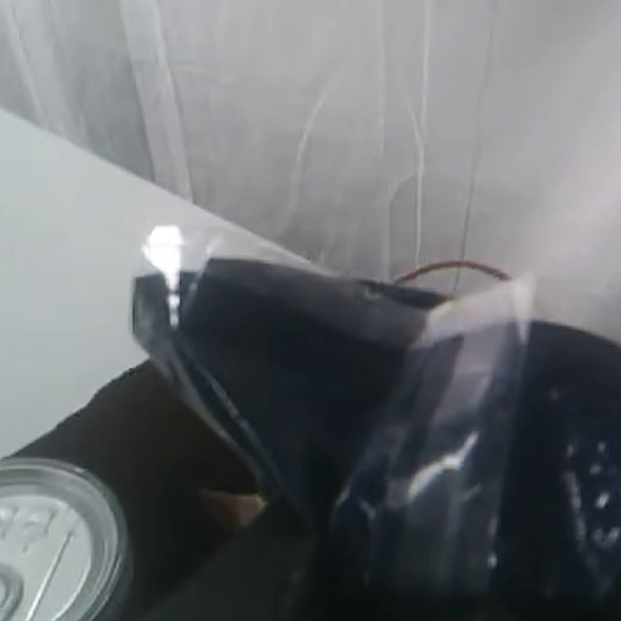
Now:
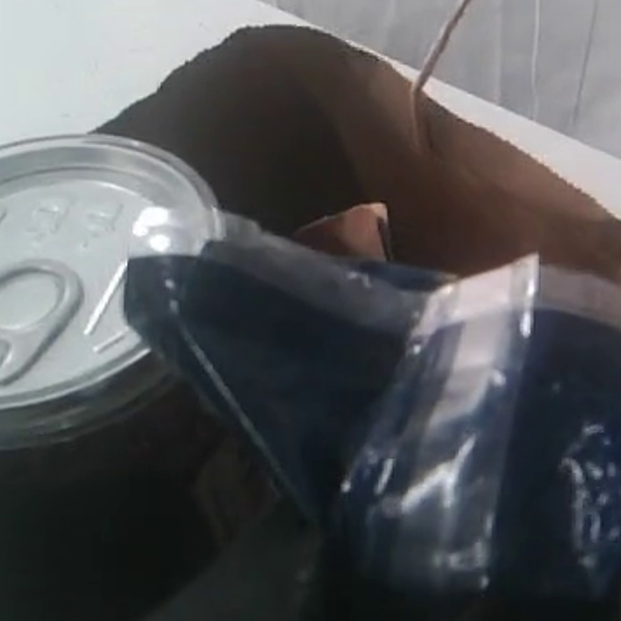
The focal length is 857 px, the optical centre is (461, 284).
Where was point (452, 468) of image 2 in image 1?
moved
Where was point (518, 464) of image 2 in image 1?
moved
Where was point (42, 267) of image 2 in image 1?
out of view
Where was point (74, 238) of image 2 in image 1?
[16, 543]
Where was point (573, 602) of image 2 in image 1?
on the gripper
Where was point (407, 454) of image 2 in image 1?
moved
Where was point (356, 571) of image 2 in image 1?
on the gripper
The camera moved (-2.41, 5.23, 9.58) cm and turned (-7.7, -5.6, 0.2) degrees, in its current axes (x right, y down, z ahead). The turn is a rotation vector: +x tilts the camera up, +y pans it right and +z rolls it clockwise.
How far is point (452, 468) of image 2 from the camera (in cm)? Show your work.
Match in image 1: it moved, so can't triangulate
Depth by eye ≈ 9.8 cm
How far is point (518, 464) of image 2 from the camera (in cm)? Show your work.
Match in image 1: it moved, so can't triangulate
Depth by eye ≈ 9.6 cm
